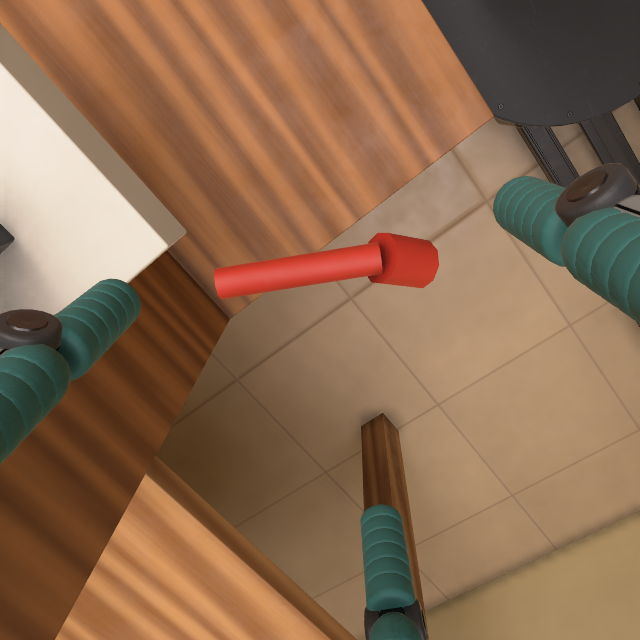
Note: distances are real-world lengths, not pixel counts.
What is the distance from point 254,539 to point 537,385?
0.905 m

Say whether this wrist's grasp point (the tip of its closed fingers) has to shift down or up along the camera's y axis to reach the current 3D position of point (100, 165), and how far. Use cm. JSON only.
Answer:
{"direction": "up", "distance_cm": 11.4}

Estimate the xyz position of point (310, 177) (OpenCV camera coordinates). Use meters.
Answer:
(-0.011, -0.172, 0.611)

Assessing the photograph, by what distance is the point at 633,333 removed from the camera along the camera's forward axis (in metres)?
1.169

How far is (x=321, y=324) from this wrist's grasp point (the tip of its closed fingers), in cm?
103.6

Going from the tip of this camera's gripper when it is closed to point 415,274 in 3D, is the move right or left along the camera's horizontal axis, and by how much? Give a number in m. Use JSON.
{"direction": "right", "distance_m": 0.042}

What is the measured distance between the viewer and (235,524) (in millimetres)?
1469

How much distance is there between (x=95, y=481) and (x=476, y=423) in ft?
3.581

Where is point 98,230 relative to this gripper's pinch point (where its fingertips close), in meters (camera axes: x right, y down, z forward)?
(-0.156, -0.073, 0.179)

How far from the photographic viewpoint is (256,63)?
1.854ft

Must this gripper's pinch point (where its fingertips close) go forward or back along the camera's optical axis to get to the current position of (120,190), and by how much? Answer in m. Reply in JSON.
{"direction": "forward", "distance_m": 0.171}

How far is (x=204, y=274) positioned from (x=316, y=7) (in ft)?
1.101

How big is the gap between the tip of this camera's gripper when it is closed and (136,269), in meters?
0.236

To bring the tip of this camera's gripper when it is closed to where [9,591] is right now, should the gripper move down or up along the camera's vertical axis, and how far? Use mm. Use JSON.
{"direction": "down", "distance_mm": 135}

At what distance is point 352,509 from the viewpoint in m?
1.423

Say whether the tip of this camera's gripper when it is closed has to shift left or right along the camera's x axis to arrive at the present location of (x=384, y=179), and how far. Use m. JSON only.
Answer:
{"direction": "right", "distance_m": 0.072}

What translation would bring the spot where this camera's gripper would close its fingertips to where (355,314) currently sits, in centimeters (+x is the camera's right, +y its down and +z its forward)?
(7.8, -2.5, 102.1)

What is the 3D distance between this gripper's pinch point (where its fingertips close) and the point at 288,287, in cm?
9.1

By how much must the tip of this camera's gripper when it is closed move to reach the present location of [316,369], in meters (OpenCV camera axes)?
(-0.014, 0.110, 1.085)

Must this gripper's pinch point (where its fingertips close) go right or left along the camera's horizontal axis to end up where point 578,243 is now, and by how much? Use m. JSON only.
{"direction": "right", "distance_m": 0.044}
